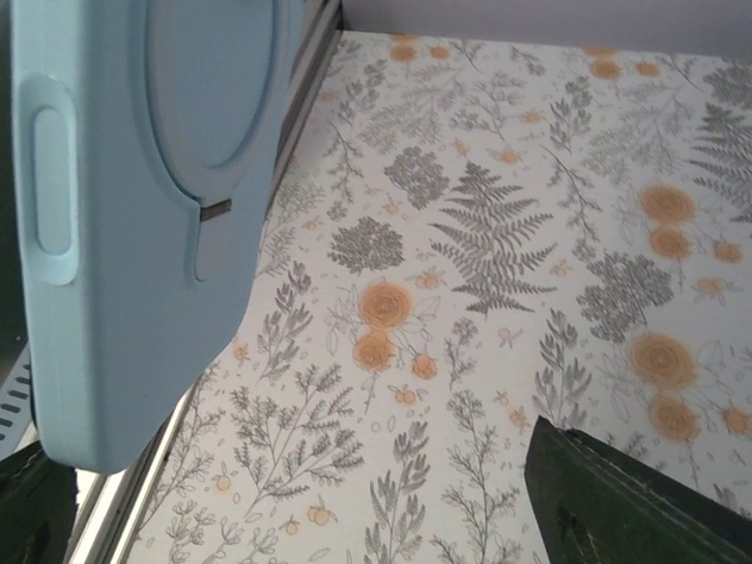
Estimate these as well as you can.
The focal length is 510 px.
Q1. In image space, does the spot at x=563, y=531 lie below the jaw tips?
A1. yes

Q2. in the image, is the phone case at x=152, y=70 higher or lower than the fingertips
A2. higher

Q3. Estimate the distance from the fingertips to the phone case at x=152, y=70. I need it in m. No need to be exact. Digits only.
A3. 0.07

